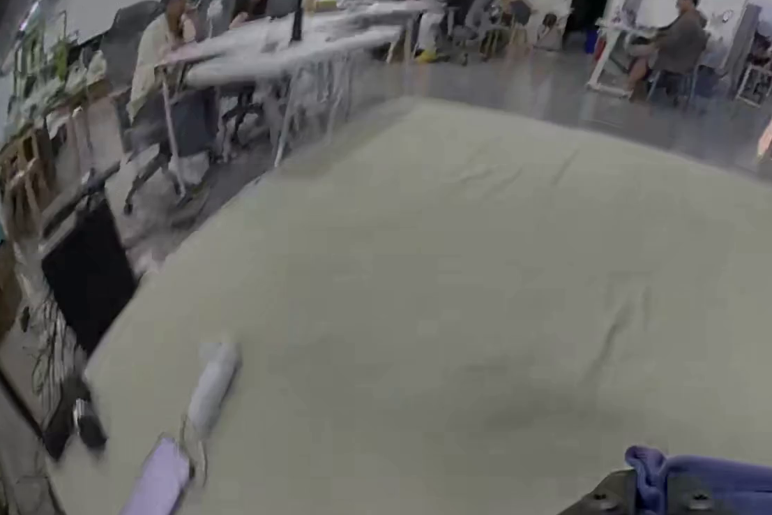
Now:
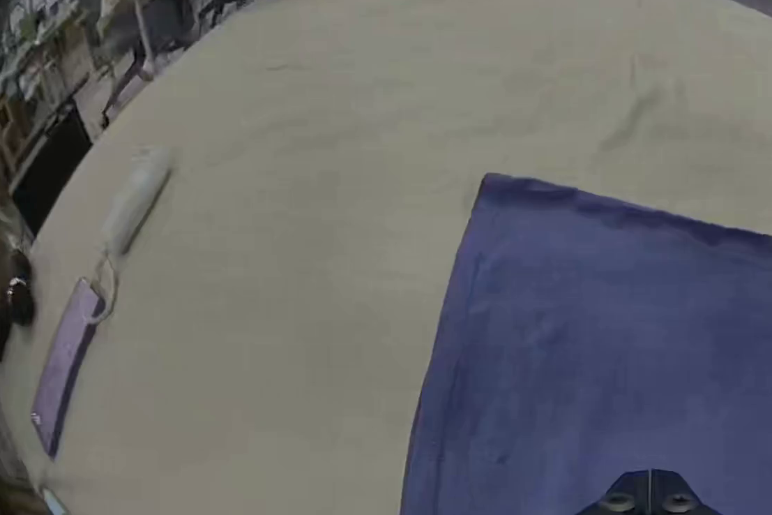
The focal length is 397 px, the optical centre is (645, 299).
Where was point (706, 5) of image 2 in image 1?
[679, 179]
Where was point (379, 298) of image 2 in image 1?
[439, 501]
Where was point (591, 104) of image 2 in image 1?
[575, 331]
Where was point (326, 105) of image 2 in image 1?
[370, 325]
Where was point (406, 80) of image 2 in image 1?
[432, 307]
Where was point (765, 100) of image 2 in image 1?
[721, 294]
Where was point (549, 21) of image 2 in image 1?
[541, 232]
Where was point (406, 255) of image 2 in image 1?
[453, 471]
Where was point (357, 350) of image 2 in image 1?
out of view
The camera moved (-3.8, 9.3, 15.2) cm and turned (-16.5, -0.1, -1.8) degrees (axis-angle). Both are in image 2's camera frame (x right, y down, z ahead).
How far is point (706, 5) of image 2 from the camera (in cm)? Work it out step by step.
In image 1: (679, 179)
Lens distortion: too large to triangulate
Depth ≈ 80.7 cm
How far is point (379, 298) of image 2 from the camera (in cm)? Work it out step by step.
In image 1: (439, 501)
Lens distortion: too large to triangulate
Depth ≈ 21.9 cm
